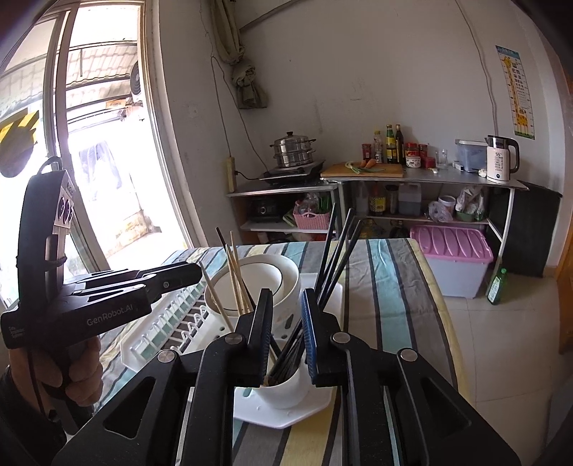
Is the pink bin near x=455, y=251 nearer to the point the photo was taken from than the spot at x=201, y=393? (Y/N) N
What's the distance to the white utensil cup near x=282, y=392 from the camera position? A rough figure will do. 7 in
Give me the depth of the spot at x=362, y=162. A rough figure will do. 46 in
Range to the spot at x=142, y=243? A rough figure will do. 118 in
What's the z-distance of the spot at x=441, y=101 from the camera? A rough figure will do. 36 in
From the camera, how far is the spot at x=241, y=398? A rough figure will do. 9 in
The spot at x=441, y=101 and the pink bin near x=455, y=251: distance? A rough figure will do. 37 in
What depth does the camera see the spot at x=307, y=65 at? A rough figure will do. 47 in
